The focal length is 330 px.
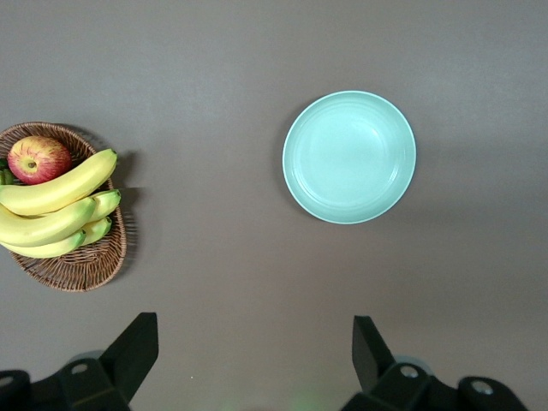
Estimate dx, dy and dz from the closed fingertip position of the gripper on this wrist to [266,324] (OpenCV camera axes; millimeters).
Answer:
(-8, 145, 435)

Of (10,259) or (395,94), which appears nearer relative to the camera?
(395,94)

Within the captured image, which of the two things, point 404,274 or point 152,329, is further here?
point 404,274

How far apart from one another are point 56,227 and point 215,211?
8.88 inches

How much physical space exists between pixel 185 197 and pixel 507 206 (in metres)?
0.521

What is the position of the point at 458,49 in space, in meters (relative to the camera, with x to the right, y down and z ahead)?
(0.262, -0.230, 0.473)

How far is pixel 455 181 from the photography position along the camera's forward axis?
0.521 meters

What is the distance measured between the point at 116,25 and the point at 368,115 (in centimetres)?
39.3

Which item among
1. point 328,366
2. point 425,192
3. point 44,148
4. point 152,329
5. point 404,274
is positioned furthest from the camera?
point 328,366

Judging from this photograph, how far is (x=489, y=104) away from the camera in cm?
49.0

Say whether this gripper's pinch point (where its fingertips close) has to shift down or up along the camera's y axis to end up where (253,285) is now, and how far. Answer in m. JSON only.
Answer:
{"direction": "down", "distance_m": 0.071}

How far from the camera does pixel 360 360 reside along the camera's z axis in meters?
0.135

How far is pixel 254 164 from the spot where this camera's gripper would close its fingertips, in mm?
386

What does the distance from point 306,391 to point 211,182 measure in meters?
0.437

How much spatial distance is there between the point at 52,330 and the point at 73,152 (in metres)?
0.348

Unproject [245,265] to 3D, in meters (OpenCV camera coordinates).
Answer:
(-0.054, 0.097, 0.571)

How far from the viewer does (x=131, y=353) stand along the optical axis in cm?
12.3

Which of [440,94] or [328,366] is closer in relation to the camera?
[440,94]

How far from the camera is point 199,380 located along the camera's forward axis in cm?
63.7

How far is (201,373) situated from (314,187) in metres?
0.418

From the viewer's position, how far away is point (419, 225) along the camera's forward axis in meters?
0.541

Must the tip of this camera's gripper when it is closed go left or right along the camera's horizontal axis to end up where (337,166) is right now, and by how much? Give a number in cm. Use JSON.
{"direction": "right", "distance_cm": 10.5}

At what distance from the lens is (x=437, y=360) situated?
605 millimetres

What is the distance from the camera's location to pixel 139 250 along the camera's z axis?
0.570 metres

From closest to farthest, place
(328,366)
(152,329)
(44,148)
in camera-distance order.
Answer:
(152,329), (44,148), (328,366)

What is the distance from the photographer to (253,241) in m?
0.559

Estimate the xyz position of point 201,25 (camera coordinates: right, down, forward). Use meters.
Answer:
(-0.109, -0.266, 0.476)
